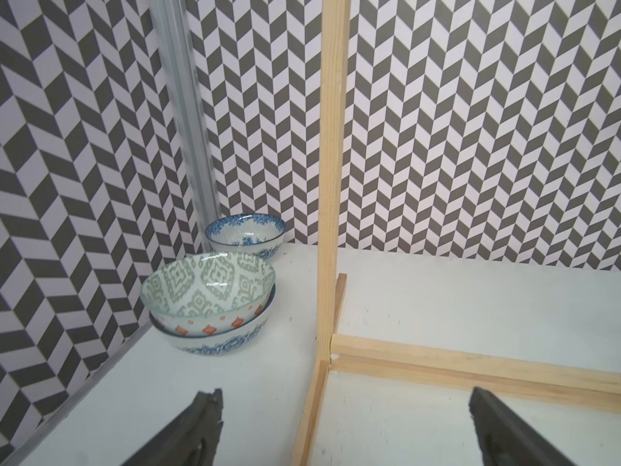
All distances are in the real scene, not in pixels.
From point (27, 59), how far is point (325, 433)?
0.397 meters

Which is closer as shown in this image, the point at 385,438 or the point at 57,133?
the point at 385,438

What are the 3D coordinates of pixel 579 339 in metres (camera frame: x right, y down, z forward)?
(0.327, 0.120, 0.282)

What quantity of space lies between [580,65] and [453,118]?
170 millimetres

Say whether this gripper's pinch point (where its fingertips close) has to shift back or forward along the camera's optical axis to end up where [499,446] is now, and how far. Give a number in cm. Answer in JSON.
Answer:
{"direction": "back", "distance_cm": 2.6}

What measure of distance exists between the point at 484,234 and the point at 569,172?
5.96 inches

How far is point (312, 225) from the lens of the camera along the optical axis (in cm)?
49.3

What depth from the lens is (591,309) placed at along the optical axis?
330 millimetres

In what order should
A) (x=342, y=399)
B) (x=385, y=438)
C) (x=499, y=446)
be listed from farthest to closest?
(x=342, y=399)
(x=385, y=438)
(x=499, y=446)

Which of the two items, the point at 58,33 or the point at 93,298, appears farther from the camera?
the point at 93,298

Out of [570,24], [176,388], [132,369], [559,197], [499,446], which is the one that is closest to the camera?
[499,446]

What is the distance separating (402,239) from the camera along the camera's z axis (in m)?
0.474

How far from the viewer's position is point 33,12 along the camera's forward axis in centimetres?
26.5

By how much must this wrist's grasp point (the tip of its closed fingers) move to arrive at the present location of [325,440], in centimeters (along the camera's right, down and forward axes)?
(0.4, 10.1, 10.9)

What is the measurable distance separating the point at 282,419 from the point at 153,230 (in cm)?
33.1

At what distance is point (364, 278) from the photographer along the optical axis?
0.400m

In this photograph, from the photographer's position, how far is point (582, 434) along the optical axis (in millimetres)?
194

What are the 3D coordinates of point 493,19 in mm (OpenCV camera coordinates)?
(243, -265, 343)

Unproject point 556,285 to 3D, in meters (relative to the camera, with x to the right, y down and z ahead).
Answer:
(0.395, 0.077, 0.381)

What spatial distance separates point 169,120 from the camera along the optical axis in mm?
437

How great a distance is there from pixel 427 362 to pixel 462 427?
55 mm

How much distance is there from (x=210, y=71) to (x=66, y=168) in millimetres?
239

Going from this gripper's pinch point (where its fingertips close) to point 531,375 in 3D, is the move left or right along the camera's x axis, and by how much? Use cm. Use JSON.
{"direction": "right", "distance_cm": 18.6}

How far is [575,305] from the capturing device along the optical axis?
34.0 cm

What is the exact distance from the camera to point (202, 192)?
494 millimetres

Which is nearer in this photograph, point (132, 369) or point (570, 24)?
point (132, 369)

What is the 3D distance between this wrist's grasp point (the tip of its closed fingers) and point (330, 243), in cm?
12.2
